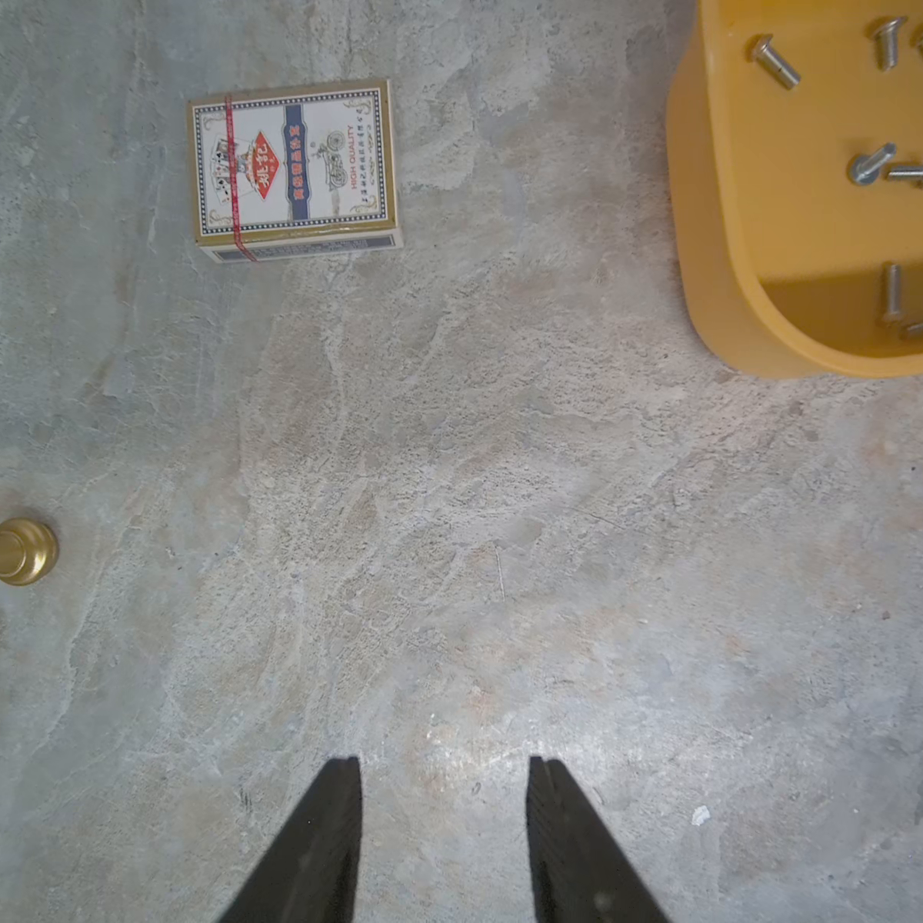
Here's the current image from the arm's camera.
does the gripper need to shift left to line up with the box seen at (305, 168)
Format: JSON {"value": true}
